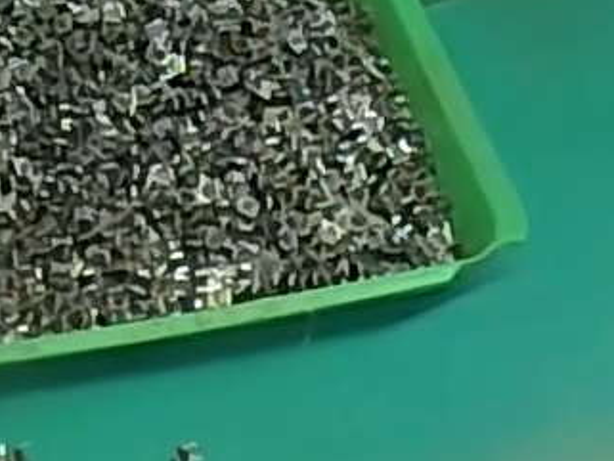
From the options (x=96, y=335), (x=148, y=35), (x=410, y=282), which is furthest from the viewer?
(x=148, y=35)

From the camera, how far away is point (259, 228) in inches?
13.52

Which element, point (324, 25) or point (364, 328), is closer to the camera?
point (364, 328)

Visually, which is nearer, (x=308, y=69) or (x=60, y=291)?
(x=60, y=291)

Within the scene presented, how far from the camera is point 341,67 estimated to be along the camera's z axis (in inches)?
15.18

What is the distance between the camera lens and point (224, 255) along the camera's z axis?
0.337 m

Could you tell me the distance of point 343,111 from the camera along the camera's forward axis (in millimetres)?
374

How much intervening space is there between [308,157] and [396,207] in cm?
3.1

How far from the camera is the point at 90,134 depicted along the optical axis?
1.153 ft

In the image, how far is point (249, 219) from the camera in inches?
13.50

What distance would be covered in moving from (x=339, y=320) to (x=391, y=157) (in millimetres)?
64

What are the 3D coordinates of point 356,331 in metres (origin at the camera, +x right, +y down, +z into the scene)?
(0.014, 0.029, 0.337)

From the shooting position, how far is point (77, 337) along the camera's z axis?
1.011ft

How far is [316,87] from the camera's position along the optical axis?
376 millimetres

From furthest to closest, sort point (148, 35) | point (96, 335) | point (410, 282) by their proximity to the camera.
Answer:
point (148, 35) → point (410, 282) → point (96, 335)

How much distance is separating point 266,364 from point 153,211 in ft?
0.181

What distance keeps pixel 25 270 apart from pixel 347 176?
0.104m

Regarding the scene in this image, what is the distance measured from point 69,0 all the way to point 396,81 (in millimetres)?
111

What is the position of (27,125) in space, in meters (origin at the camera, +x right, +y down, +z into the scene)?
(-0.084, -0.032, 0.348)

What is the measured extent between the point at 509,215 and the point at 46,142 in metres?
0.138

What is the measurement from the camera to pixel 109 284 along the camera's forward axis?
322mm

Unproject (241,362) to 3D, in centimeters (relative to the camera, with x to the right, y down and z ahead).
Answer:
(-1.8, 3.6, 32.1)

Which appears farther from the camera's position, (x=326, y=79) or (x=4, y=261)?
(x=326, y=79)
